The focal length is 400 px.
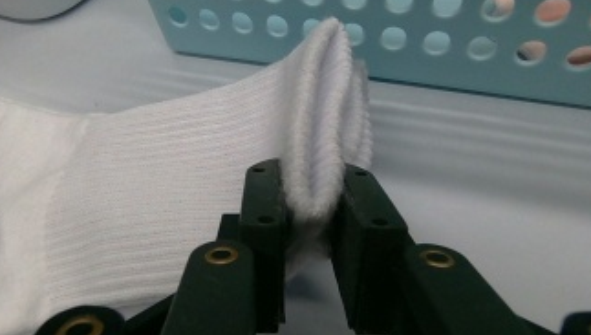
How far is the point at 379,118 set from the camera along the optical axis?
0.15 meters

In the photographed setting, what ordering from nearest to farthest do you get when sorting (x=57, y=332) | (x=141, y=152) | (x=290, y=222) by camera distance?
(x=57, y=332)
(x=290, y=222)
(x=141, y=152)

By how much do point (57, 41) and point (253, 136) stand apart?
5.89 inches

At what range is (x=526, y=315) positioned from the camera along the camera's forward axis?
0.11m

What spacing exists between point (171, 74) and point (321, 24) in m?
0.08

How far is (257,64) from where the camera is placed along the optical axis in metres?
0.18

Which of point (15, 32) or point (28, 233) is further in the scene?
point (15, 32)

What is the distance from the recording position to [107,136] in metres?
0.14

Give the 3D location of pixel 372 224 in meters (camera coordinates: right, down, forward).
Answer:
(0.014, 0.010, 0.074)

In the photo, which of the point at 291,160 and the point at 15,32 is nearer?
the point at 291,160

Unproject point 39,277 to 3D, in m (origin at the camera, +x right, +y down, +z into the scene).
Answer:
(-0.067, 0.029, 0.099)

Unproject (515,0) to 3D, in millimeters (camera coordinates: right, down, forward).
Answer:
(66, -50, 124)

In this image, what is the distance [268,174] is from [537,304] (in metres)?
0.08

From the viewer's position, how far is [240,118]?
0.423 ft

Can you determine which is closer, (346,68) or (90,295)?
(90,295)

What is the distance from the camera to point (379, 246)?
0.240 ft

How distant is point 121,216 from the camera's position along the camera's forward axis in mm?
110

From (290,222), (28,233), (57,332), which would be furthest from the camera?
(28,233)

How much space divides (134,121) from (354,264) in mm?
100

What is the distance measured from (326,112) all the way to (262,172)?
27 mm

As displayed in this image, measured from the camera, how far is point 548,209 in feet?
0.42

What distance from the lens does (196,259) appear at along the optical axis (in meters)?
0.07

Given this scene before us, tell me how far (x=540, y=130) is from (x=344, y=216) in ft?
0.34
